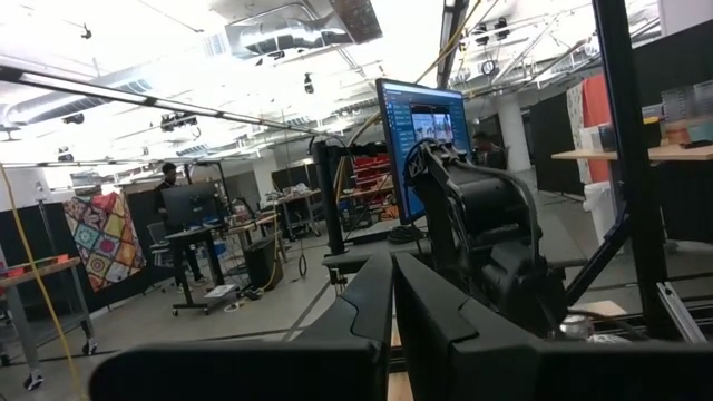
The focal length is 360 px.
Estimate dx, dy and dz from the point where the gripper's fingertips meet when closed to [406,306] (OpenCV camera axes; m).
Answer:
(0.001, 0.006, -0.023)

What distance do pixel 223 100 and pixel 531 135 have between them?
4371 mm

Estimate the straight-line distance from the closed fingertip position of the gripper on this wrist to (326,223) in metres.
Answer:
1.154

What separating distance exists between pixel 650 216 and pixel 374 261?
2.350ft

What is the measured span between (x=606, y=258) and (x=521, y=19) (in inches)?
206.38

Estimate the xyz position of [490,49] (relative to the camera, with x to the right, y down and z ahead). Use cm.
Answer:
(183.4, -215.7, 501.9)

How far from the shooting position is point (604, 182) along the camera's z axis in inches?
127.55

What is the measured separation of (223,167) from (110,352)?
2837 millimetres

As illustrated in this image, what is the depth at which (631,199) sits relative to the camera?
0.618 meters

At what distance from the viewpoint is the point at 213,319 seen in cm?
376.5

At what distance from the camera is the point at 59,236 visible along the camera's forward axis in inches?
175.97

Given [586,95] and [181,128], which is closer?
[586,95]

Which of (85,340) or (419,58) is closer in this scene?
(85,340)

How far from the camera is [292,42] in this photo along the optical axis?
378.0cm

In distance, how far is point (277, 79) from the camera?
206.53 inches

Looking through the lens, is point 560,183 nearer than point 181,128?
Yes

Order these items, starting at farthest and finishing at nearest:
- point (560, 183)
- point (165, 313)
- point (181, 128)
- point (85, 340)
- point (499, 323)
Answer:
point (181, 128)
point (560, 183)
point (165, 313)
point (85, 340)
point (499, 323)

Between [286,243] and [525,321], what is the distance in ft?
18.856

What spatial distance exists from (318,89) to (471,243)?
5.283 meters

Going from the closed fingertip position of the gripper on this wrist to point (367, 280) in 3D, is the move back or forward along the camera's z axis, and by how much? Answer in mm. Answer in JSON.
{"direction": "back", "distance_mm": 26}

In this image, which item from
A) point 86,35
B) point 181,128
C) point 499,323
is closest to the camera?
point 499,323

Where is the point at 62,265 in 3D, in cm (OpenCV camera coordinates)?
(-273.5, 57.1, 328.9)

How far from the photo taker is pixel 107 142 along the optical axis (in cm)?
501.2

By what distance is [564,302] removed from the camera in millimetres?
331

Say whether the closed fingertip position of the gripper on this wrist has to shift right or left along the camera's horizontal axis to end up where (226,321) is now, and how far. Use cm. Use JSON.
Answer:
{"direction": "left", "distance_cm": 134.9}

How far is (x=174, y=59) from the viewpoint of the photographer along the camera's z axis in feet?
12.324

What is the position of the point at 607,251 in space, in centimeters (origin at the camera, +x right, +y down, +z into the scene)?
(44.8, 8.6, 64.5)
